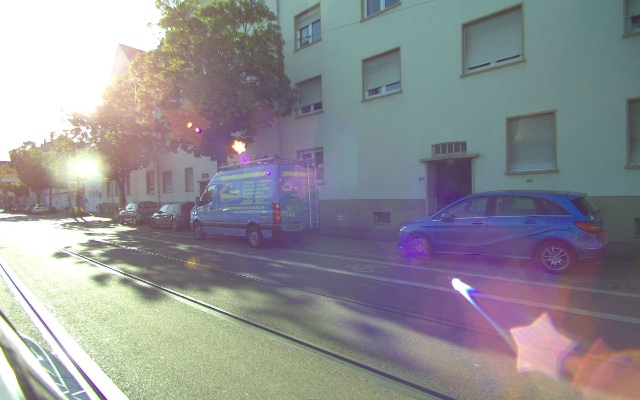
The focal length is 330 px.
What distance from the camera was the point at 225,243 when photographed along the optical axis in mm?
11521

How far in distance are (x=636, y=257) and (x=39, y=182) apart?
6386cm

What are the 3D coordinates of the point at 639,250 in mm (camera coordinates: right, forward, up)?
(6905, 7075, -1076)

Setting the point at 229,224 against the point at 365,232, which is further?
the point at 365,232

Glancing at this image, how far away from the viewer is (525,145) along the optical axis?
9785 mm

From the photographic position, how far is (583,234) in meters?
5.93

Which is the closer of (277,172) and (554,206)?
(554,206)

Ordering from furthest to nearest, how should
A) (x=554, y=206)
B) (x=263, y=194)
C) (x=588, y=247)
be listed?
(x=263, y=194) > (x=554, y=206) > (x=588, y=247)

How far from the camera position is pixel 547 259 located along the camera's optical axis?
6304mm

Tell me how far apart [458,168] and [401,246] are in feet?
23.1

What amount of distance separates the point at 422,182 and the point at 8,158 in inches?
2406

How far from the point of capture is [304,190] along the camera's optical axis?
10.4m

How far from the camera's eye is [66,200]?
50.2m

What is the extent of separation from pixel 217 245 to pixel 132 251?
2.45 metres

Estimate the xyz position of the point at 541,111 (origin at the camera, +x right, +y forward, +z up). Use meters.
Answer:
(6.40, 9.40, 2.39)

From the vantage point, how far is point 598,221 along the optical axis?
19.2ft

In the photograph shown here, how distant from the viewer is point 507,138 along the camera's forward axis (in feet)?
32.6

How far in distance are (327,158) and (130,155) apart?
602 inches

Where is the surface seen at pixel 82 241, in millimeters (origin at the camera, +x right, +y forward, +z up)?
(-8678, 12434, -1561)

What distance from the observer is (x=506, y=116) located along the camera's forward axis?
9918 mm

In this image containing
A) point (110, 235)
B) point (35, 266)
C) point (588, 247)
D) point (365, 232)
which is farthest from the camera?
point (110, 235)

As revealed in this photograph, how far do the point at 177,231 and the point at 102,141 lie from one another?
1048 cm
